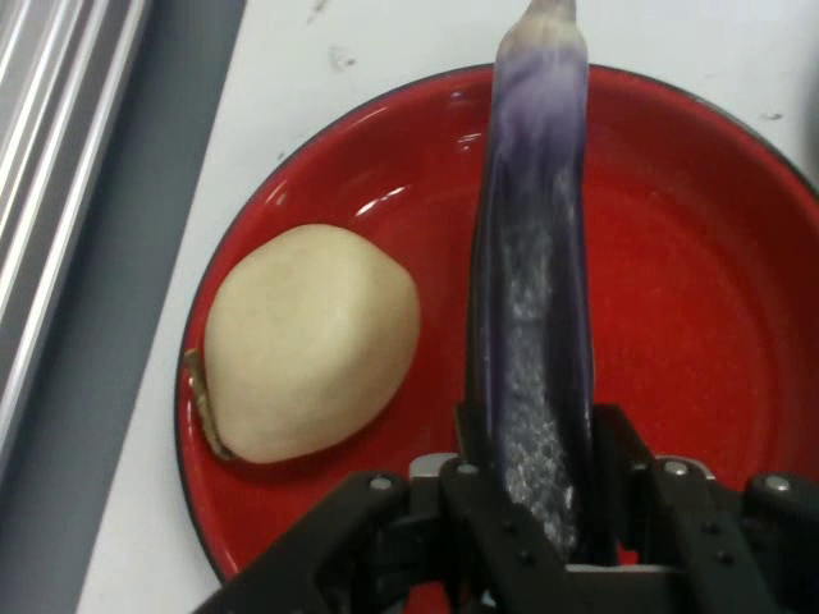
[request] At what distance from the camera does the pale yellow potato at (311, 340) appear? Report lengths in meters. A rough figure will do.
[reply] It's about 0.25 m away.
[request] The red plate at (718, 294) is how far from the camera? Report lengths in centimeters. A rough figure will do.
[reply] That's 29 cm.
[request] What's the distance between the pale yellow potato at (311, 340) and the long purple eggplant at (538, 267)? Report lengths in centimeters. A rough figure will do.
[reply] 9 cm
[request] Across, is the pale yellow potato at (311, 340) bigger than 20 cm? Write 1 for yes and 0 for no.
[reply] 0
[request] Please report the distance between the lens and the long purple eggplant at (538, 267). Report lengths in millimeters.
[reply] About 184 mm from the camera.
